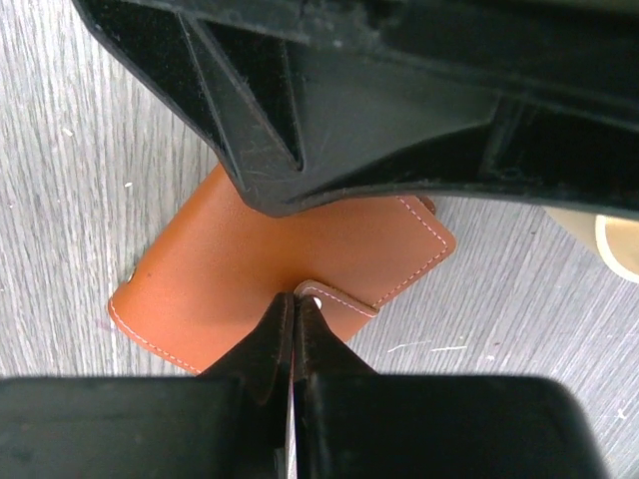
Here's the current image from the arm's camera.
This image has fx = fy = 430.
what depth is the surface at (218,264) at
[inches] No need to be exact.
Measured from the camera, the surface at (218,264) is 6 in away.
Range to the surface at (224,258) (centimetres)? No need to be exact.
Measured from the camera, the surface at (224,258) is 14 cm away.
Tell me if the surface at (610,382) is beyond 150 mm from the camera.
yes
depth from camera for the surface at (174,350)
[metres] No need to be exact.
The estimated depth of the surface at (174,350) from the camera is 0.16 m.
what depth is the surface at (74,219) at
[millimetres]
The depth of the surface at (74,219) is 143 mm.
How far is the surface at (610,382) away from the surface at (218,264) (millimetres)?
The vector from the surface at (610,382) to the surface at (218,264) has a length of 222 mm.
